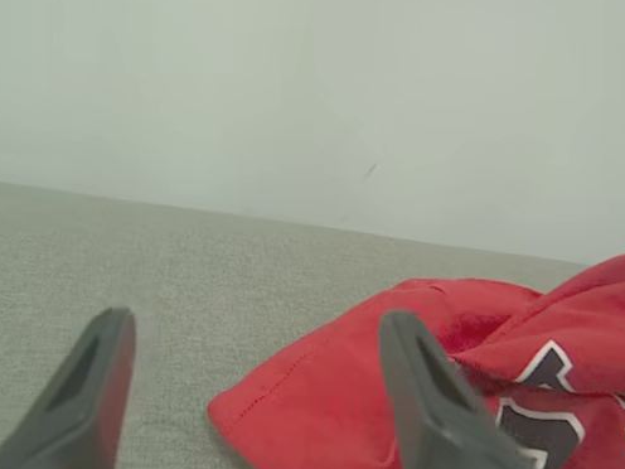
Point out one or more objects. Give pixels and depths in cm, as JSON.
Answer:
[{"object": "garment", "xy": [600, 422], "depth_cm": 20.9}]

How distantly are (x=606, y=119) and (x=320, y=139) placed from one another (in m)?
0.305

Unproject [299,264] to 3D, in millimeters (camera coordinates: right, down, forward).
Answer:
(-9, 19, 394)

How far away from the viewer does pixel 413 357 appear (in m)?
0.097

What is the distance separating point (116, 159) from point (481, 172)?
38.4cm

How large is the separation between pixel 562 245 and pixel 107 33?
546mm

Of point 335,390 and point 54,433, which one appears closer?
point 54,433

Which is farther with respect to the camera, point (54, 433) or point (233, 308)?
point (233, 308)

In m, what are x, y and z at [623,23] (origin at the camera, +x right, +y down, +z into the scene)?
(0.300, -0.204, 0.657)

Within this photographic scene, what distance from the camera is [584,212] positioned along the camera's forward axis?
73.6 cm

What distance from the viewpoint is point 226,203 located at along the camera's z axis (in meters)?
0.642

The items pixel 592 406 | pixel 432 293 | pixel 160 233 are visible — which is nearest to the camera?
pixel 592 406

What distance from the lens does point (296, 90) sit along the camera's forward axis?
2.011ft

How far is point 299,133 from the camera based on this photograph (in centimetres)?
63.1

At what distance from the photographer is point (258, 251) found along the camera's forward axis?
39.8cm

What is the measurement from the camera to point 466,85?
2.127 feet

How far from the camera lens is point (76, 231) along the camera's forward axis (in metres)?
0.365

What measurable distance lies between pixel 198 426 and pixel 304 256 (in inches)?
7.30
